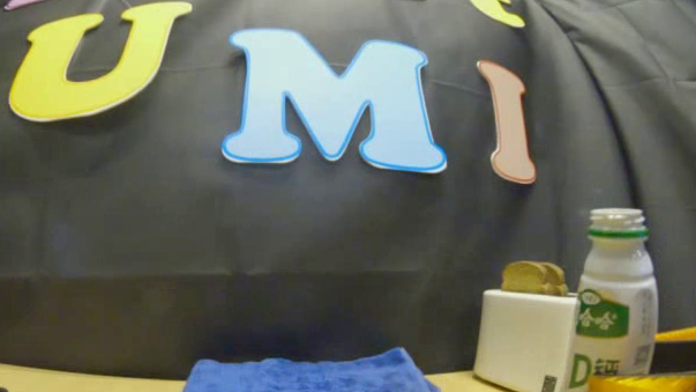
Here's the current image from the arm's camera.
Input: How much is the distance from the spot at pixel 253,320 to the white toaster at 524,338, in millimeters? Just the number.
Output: 413
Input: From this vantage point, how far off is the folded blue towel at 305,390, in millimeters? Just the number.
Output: 407
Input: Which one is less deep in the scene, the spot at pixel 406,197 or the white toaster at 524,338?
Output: white toaster at 524,338
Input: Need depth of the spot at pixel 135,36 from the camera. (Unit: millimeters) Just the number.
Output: 577
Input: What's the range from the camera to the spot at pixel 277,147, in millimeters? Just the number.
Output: 578
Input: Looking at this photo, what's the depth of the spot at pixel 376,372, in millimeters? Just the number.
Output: 463
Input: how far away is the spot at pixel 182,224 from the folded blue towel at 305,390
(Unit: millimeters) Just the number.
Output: 330
